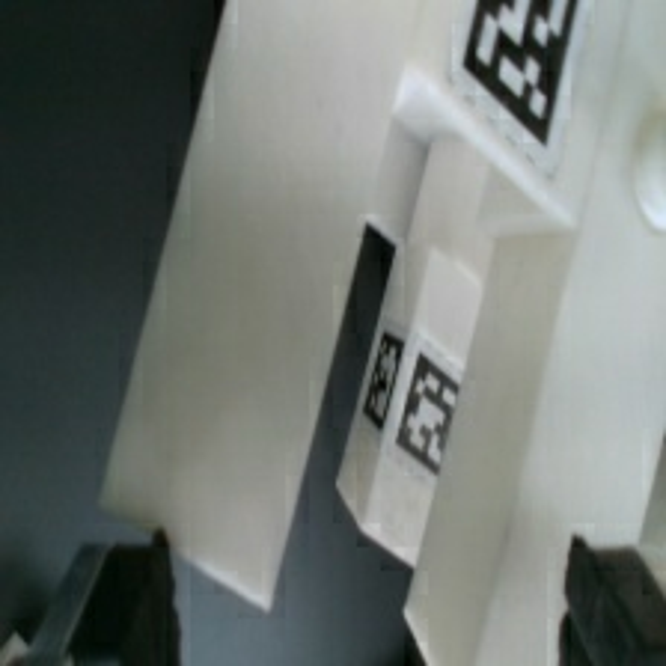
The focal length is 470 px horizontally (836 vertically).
Tell me the distance from the camera to point column 554, row 480. [cm]
=> approx. 14.0 centimetres
Give me the range from the camera to point column 631, row 90. [cm]
=> approx. 14.1 centimetres
Need depth of point column 313, row 509 from the camera. [cm]
=> approx. 23.7 centimetres
Let me know the depth of point column 182, row 587. [cm]
=> approx. 24.6 centimetres
i need the depth for point column 141, row 200
[cm]
=> approx. 19.6 centimetres
